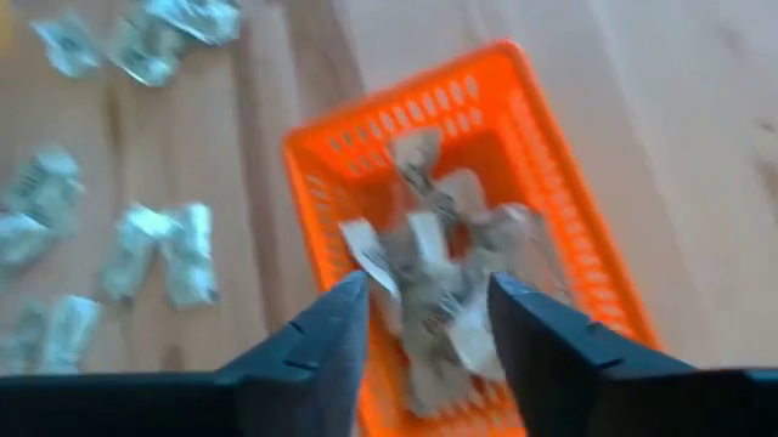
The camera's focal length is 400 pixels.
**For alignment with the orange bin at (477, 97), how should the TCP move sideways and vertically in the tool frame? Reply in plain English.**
You point straight at the orange bin at (477, 97) after moving 0.029 m right and 0.044 m up.

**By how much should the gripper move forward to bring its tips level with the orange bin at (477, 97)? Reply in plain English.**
Along the tool axis, the orange bin at (477, 97) sits beyond the tool tip by 0.102 m.

